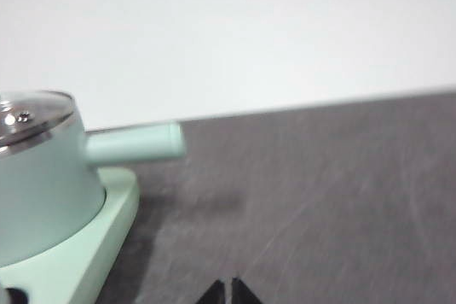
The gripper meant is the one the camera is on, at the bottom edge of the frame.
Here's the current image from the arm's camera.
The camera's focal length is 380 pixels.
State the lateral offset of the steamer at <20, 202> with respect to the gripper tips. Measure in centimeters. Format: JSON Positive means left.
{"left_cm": 14.7}
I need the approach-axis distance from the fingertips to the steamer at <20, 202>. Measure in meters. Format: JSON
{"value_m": 0.152}
